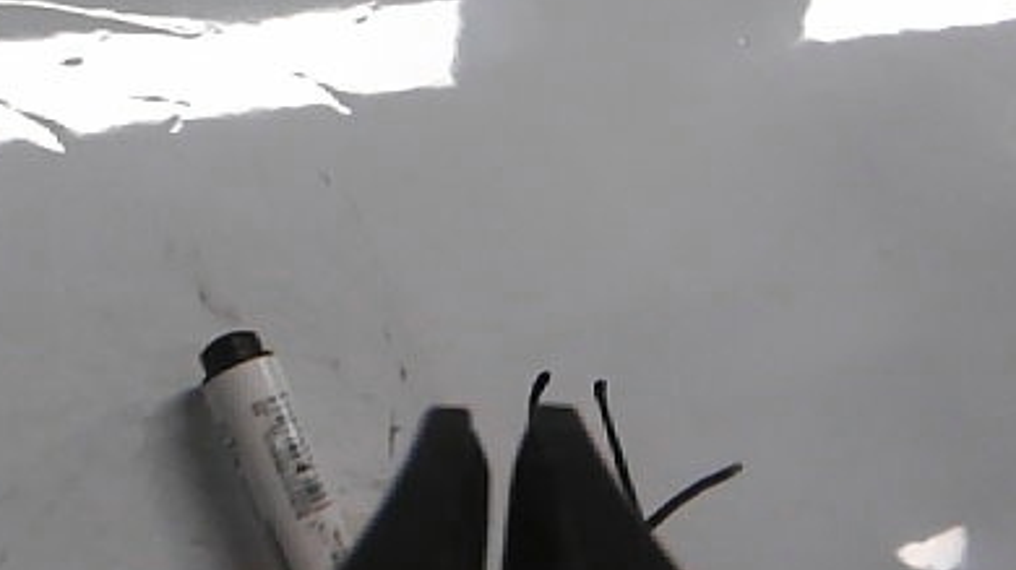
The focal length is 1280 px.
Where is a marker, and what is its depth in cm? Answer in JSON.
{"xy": [246, 389], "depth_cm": 26.4}
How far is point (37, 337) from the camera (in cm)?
26.9
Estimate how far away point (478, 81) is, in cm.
34.3
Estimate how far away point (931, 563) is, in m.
0.351
